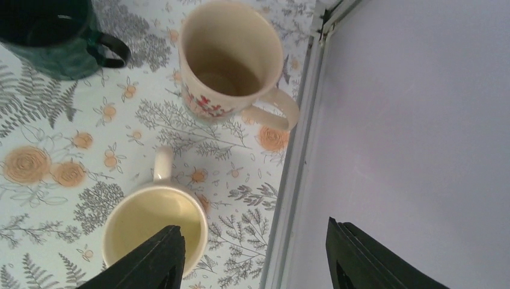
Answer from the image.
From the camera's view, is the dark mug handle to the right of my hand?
no
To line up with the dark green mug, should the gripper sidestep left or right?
left
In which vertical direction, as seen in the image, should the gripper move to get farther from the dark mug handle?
down
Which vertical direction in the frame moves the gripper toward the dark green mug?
up
